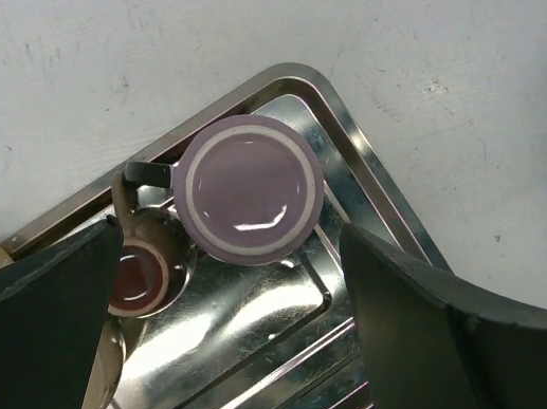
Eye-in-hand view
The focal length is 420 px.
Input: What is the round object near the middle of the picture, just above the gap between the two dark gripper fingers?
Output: It is an upside-down purple mug.
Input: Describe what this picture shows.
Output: A shiny metal tray sits at an angle on a scuffed white surface, with an upturned purple mug and smaller brown cup-like items on it. Two dark gripper fingers reach in from the lower left and lower right.
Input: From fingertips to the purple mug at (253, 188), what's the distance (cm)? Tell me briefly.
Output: Roughly 7.6cm.
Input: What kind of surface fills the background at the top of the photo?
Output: A scuffed, whitish flat surface.
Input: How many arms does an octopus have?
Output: An octopus has eight arms.
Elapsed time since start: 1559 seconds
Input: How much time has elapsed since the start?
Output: 1559 seconds
